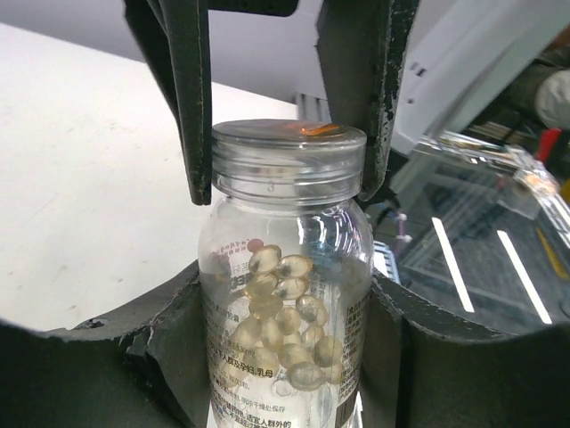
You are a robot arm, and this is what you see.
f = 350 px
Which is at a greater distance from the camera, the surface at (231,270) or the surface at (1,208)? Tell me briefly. Farther: the surface at (1,208)
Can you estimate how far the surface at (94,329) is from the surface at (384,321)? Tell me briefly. Around 0.066 meters.
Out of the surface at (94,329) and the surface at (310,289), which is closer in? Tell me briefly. The surface at (94,329), it seems.
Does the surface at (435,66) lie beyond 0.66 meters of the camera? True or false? false
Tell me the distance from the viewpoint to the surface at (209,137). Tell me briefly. Estimated at 0.085 meters.
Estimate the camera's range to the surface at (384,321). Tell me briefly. 0.089 meters.
